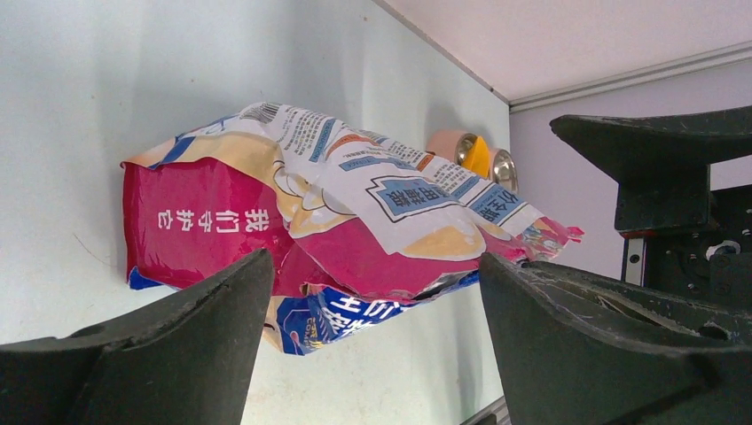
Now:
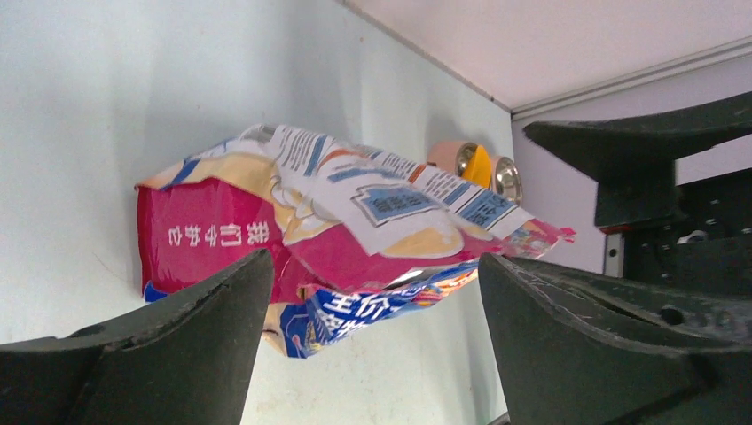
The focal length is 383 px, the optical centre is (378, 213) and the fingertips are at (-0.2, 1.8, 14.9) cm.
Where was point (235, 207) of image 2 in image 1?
[233, 192]
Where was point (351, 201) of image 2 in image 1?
[366, 193]
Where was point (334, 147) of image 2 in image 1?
[345, 132]
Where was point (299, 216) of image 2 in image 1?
[307, 207]
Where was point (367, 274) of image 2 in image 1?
[386, 276]
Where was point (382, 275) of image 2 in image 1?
[403, 278]
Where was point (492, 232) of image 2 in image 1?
[505, 230]
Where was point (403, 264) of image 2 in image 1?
[425, 265]
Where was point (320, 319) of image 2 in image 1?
[324, 316]
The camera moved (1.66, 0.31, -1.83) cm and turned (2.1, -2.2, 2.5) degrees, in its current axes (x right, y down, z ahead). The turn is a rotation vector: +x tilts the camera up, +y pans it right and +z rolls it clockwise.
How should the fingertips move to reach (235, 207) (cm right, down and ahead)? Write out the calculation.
In image 1: (233, 192)
Lens distortion: small
With the camera's turn undone = (233, 192) rotated by (-2.1, 2.2, -2.5) degrees = (249, 212)
Parallax in x = 249 - 235 = 14 px
Pixels from centre = 249 - 378 = -129 px
Depth = (focal length * move right - pixels from centre * move ahead) / parallax = (383 * 1.66 - (-129) * (-1.83)) / 14 = (635.78 - 236.07) / 14 = 399.71 / 14 = 28.6 cm
Right of the camera = (x - centre x) * depth / focal length = (235 - 378) * 28.6 / 383 = -10.7 cm
Down from the camera = (y - centre y) * depth / focal length = (207 - 213) * 28.6 / 383 = -0.4 cm
From the fingertips = (right, down, depth) - fingertips = (-10.7, -0.4, 28.6) - (-0.2, 1.8, 14.9) = (-10.5, -2.2, 13.7) cm
Is that point where the fingertips would close? no
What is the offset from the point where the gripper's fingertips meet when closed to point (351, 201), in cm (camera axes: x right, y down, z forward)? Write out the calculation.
In image 1: (366, 193)
Lens distortion: small
With the camera's turn undone = (366, 193) rotated by (-2.1, 2.2, -2.5) degrees = (380, 207)
Parallax in x = 380 - 351 = 29 px
Pixels from centre = 380 - 378 = 2 px
Depth = (focal length * move right - pixels from centre * move ahead) / parallax = (383 * 1.66 - 2 * (-1.83)) / 29 = (635.78 - (-3.66)) / 29 = 639.44 / 29 = 22.0 cm
Right of the camera = (x - centre x) * depth / focal length = (351 - 378) * 22.0 / 383 = -1.6 cm
Down from the camera = (y - centre y) * depth / focal length = (201 - 213) * 22.0 / 383 = -0.7 cm
From the fingertips = (right, down, depth) - fingertips = (-1.6, -0.7, 22.0) - (-0.2, 1.8, 14.9) = (-1.4, -2.5, 7.1) cm
Is that point where the fingertips would close? no
